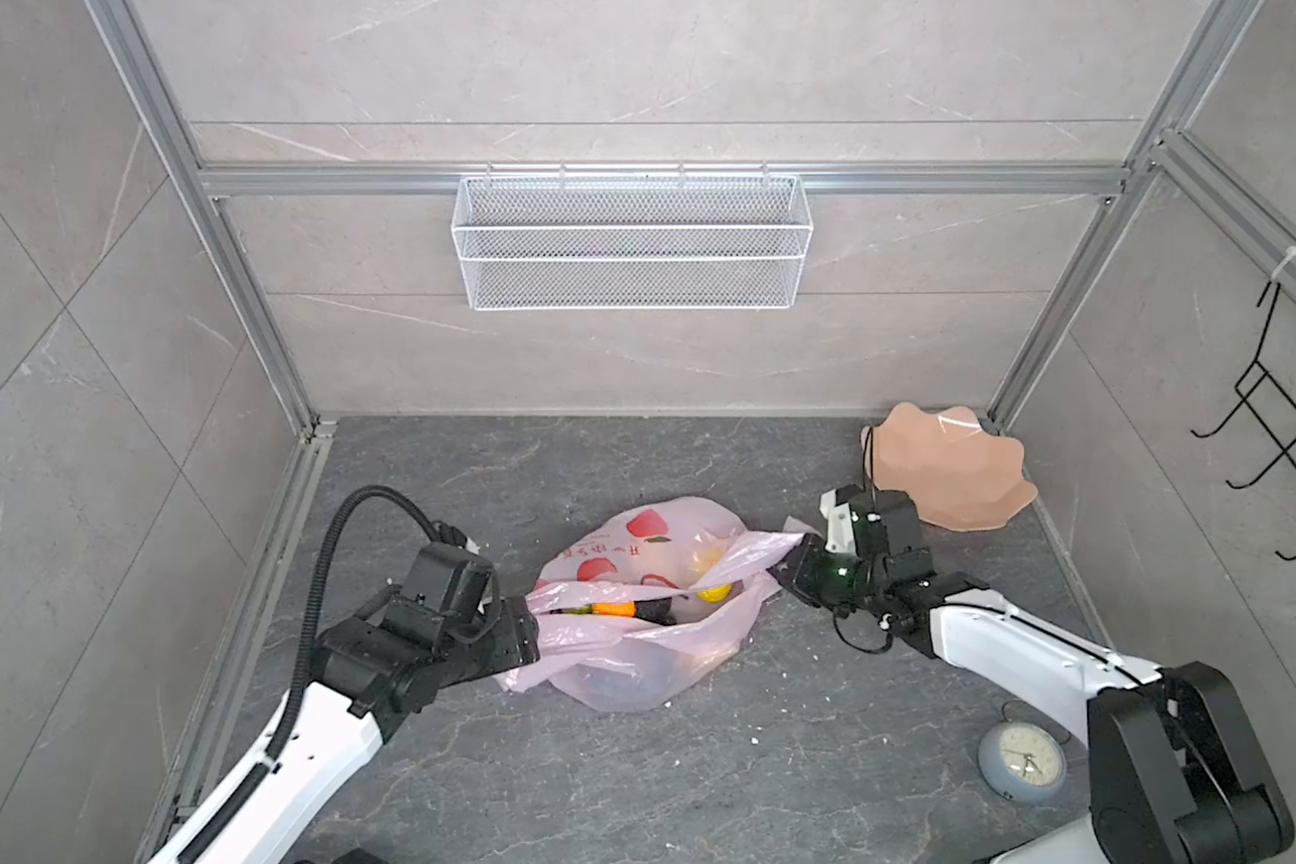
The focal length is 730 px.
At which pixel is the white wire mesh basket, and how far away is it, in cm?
(727, 254), 95.1 cm
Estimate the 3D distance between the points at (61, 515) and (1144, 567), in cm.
128.8
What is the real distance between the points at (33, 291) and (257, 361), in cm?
41.9
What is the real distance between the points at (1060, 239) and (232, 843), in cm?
116.2
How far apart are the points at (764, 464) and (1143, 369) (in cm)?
51.5
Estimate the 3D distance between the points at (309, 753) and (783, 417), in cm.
93.8
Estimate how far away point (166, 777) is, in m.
0.91
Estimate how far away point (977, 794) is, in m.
0.85
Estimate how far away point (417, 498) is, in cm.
112.1
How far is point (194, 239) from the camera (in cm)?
96.9
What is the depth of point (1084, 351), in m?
1.08
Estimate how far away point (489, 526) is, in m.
1.09
